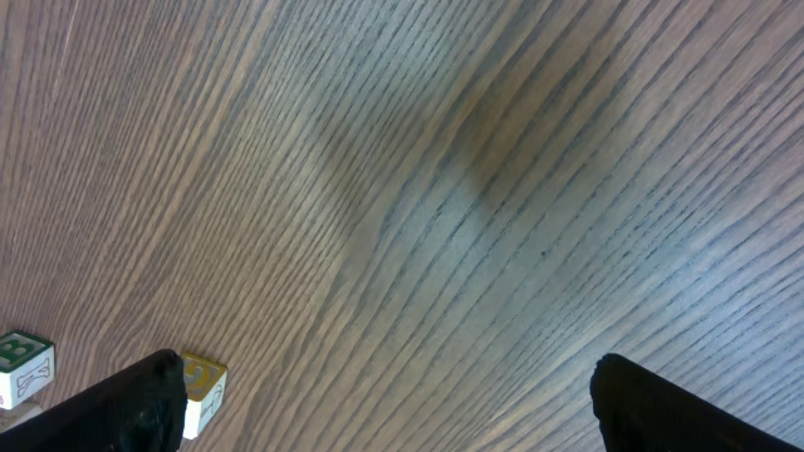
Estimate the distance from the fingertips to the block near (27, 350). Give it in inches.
11.5
